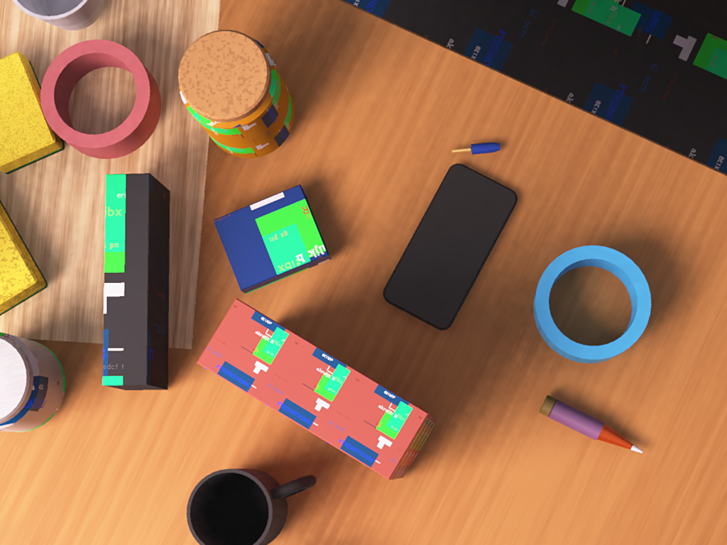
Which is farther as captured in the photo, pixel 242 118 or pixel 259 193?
pixel 259 193

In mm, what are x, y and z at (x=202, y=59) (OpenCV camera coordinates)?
(-133, -176, 1225)

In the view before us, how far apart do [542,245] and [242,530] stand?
1.217ft

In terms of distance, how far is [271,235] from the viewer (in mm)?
1323

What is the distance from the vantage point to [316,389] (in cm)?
112.4

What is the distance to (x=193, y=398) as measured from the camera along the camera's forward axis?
133.9 centimetres

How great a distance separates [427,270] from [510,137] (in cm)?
14.4

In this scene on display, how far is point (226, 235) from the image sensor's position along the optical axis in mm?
1326

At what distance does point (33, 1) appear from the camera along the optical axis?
1366mm

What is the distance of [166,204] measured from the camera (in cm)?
134.8

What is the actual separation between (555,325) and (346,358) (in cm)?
19.3

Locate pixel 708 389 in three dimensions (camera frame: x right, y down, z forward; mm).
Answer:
(304, 103, 1304)

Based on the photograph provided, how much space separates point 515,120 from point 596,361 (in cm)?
23.2

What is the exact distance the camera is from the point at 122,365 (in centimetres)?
126.1

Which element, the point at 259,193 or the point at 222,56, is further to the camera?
the point at 259,193

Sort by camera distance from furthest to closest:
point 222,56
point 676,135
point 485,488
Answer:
1. point 676,135
2. point 485,488
3. point 222,56

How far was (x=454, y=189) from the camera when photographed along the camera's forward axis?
133.7 cm
